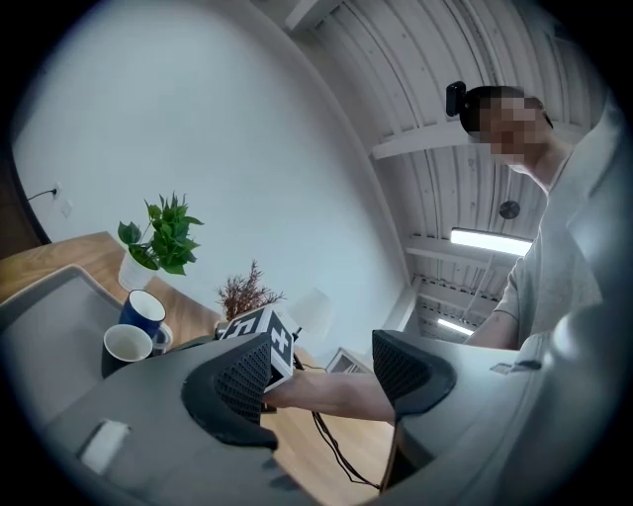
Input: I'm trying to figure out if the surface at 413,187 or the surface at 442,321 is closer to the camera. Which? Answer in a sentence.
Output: Looking at the surface at 413,187 and the surface at 442,321, the camera sits closer to the surface at 413,187.
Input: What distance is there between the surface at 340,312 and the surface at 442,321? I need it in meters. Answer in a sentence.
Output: The surface at 340,312 and the surface at 442,321 sit about 3.14 m from each other.
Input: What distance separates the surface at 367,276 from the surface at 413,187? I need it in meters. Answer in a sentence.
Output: Taking depth into account, the surface at 367,276 and the surface at 413,187 are 1.41 m apart.
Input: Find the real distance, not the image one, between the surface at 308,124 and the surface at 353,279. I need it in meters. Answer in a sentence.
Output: The surface at 308,124 and the surface at 353,279 are 1.75 m apart.
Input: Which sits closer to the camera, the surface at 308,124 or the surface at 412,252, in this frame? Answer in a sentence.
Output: From the camera's viewpoint, the closer of the surface at 308,124 and the surface at 412,252 is the surface at 308,124.
